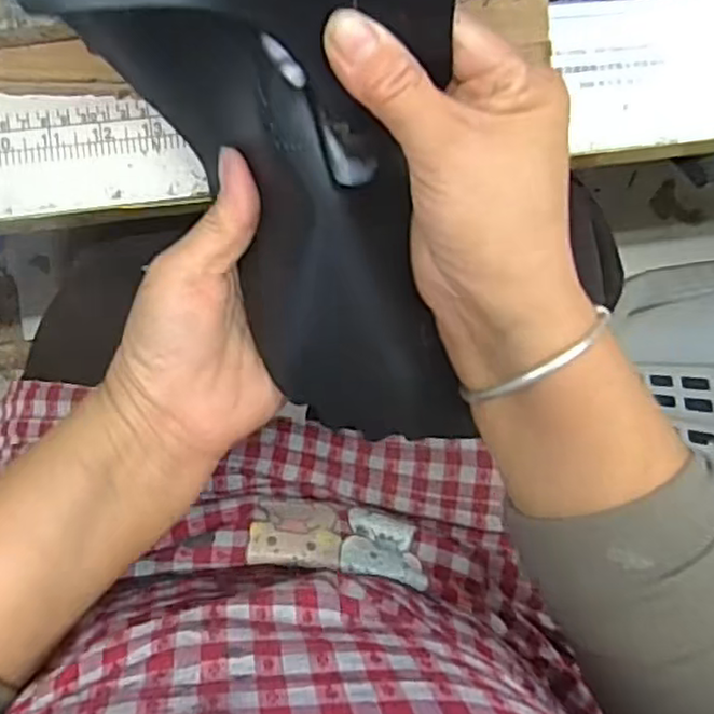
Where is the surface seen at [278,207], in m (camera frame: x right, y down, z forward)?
(-0.033, -0.064, 0.304)

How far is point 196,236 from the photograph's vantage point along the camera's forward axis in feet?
1.007

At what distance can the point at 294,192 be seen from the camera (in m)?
0.292

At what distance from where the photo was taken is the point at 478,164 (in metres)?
0.243

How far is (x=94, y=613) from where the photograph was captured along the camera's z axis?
1.100ft

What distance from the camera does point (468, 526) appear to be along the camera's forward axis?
1.467ft

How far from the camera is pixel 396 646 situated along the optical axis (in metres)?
0.277

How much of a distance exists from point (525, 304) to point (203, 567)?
224 millimetres

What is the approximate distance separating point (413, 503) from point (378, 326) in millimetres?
169

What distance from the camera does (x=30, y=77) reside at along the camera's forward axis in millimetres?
357

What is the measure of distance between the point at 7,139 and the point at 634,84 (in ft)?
1.106

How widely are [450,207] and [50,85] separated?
0.765 feet

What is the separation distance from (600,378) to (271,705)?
0.158m

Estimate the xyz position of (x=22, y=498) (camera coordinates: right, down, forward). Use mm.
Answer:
(-136, 55, 298)

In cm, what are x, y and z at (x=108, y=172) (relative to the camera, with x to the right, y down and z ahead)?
(-12.8, -9.6, 36.5)

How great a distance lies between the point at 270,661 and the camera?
259 millimetres

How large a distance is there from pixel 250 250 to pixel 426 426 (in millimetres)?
109

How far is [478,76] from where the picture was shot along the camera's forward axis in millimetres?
255
